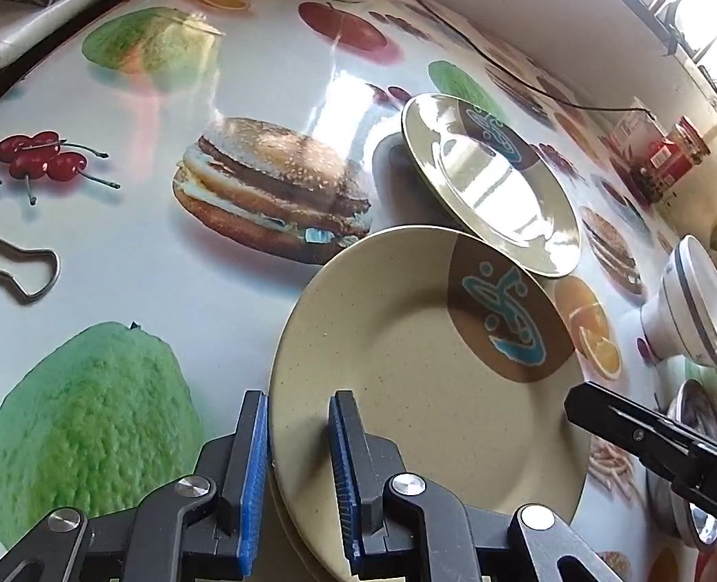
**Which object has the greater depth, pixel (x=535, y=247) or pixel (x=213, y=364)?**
The farther one is pixel (x=535, y=247).

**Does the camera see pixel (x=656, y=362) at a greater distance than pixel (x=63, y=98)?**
Yes

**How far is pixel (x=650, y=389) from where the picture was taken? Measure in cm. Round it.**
27 cm.

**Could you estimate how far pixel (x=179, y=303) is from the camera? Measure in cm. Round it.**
Roughly 14 cm from the viewpoint.

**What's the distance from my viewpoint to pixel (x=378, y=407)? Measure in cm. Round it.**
About 14 cm from the camera.

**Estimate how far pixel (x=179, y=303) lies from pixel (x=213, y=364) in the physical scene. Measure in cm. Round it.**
I'd say 3 cm.

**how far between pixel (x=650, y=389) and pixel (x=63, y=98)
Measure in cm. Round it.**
Roughly 43 cm in a straight line.

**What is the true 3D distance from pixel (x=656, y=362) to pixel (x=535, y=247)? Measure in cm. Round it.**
~18 cm

